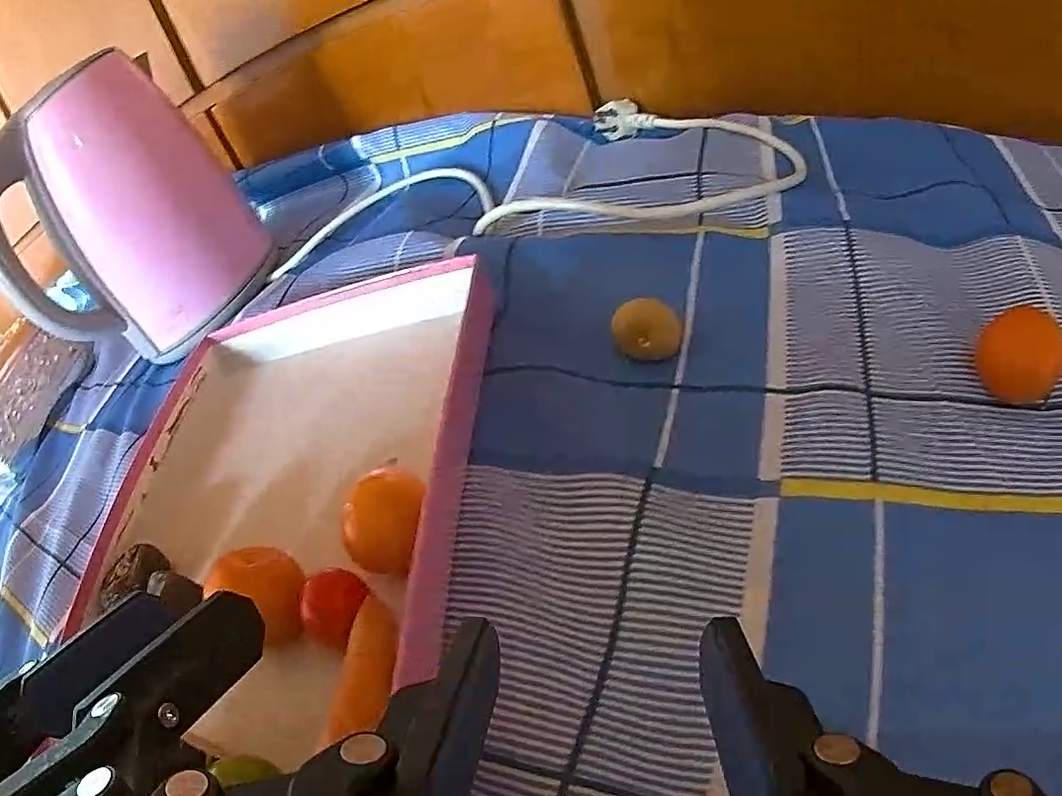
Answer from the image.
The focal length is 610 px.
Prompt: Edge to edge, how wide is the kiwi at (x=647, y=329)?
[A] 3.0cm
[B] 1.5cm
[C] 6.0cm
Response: A

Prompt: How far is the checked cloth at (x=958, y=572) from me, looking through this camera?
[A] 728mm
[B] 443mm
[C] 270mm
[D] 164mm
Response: D

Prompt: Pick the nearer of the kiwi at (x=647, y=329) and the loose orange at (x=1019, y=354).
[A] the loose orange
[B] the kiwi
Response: A

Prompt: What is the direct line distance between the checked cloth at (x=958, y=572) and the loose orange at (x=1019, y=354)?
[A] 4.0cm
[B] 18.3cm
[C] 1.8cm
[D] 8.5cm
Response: D

